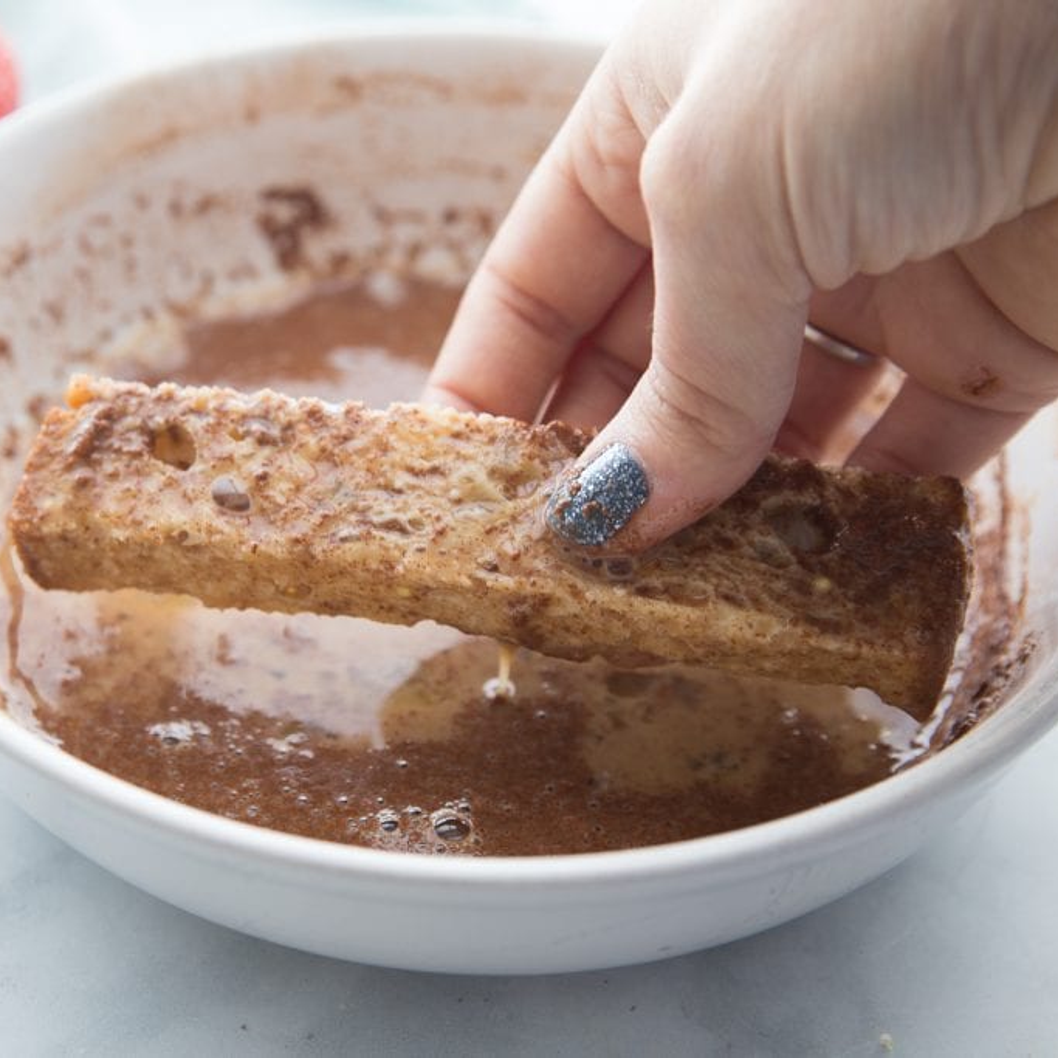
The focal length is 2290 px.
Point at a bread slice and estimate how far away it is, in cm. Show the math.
Position in the image: (487, 536)
Opposite edges: (27, 473), (962, 600)
Apparent size = sqrt((962 - 27)^2 + (600 - 473)^2) = 944 px
Real size ≈ 11.8 cm
Depth = focal length * real size / apparent size = 2290 * 11.8 / 944 = 28.6 cm
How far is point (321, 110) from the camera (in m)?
0.37
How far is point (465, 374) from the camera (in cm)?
32.9
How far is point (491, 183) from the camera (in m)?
0.38
